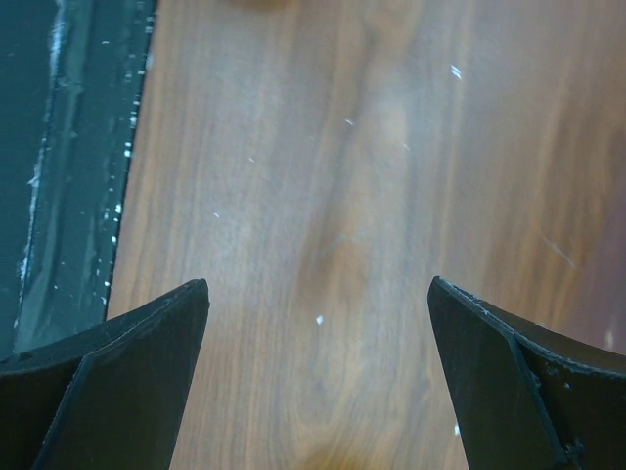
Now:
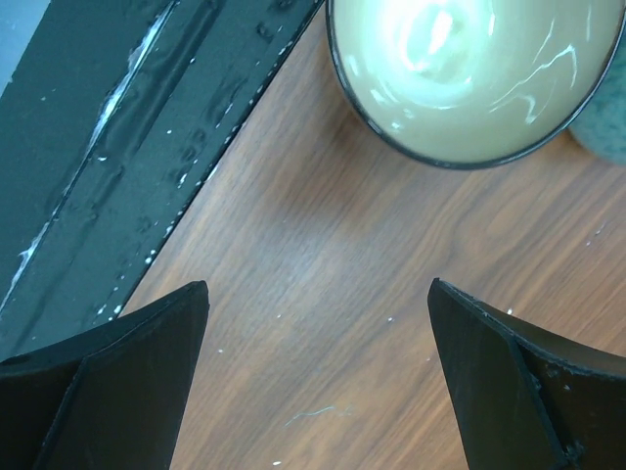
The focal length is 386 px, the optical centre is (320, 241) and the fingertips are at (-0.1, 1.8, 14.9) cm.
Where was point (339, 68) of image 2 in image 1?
out of view
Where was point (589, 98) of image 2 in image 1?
out of view
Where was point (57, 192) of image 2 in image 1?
[41, 122]
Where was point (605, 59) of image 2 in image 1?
out of view
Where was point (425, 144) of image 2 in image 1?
out of view
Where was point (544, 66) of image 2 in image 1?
out of view
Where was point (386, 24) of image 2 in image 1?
out of view
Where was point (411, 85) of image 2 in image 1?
out of view
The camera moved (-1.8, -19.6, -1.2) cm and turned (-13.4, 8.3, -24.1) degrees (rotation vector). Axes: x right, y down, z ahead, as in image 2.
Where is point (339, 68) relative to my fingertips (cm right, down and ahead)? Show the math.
In image 1: out of view, so can't triangulate
Estimated depth ≈ 16.0 cm
Right of the camera = (x − centre x) × depth / focal length = (339 − 320) × 16.0 / 386 = 0.8 cm
Down from the camera = (y − centre y) × depth / focal length = (68 − 241) × 16.0 / 386 = -7.2 cm
From the fingertips = (right, down, depth) − fingertips = (0.8, -7.2, 16.0) − (-0.1, 1.8, 14.9) = (0.9, -9.0, 1.1) cm
Between the fingers? no
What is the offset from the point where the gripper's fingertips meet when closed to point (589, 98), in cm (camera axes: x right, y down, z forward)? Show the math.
In image 1: out of view, so can't triangulate
Estimated depth ≈ 17.1 cm
Right of the camera ≈ 12.1 cm
Down from the camera ≈ -6.4 cm
From the fingertips = (right, down, depth) − fingertips = (12.1, -6.4, 17.1) − (-0.1, 1.8, 14.9) = (12.2, -8.2, 2.2) cm
Between the fingers? no
